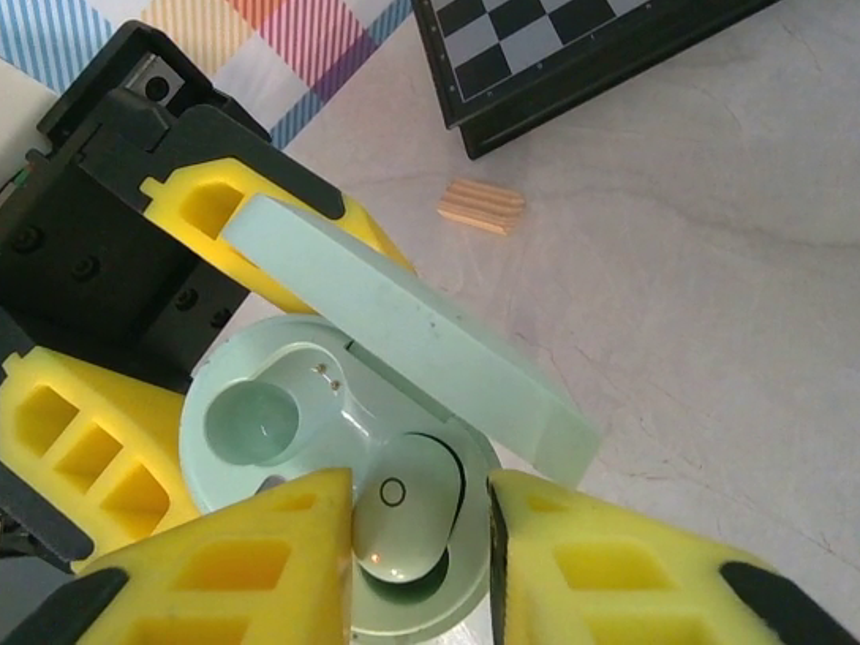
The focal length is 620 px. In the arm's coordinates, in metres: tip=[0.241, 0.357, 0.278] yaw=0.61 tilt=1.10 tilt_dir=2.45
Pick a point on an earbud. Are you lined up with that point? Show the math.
Earbud: at (413, 490)
Where the gripper would land if lowered vertically: (424, 503)
Gap right in the picture ~ -0.002 m
Gap up in the picture ~ 0.003 m
Picture right, in the arm's axes = (cos(yaw), sin(yaw)) = (cos(0.61), sin(0.61)) = (0.820, 0.573)
Picture up, in the arm's axes = (-sin(yaw), cos(yaw)) = (-0.573, 0.820)
Move = gap right * picture right + gap up * picture up = -0.002 * (0.820, 0.573) + 0.003 * (-0.573, 0.820) = (-0.003, 0.001) m
Target = tip + move = (0.241, 0.357) + (-0.003, 0.001) = (0.238, 0.358) m
Distance to move = sqrt((-0.003)**2 + 0.001**2) = 0.003 m
Lined up (within 0.02 m)? 0.003 < 0.02, so yes
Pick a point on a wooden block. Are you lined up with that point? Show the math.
Wooden block: at (484, 206)
Where the gripper would land if lowered vertically: (424, 503)
Gap right in the picture ~ -0.074 m, after correcting for the viewing angle (in raw pixels, the point is right of the landing spot)
Gap up in the picture ~ 0.258 m
Picture right, in the arm's axes = (cos(yaw), sin(yaw)) = (cos(0.61), sin(0.61)) = (0.820, 0.573)
Picture up, in the arm's axes = (-sin(yaw), cos(yaw)) = (-0.573, 0.820)
Move = gap right * picture right + gap up * picture up = -0.074 * (0.820, 0.573) + 0.258 * (-0.573, 0.820) = (-0.209, 0.169) m
Target = tip + move = (0.241, 0.357) + (-0.209, 0.169) = (0.032, 0.526) m
Distance to move = sqrt((-0.209)**2 + 0.169**2) = 0.269 m
Lined up (within 0.02 m)? 0.269 >= 0.02, so no
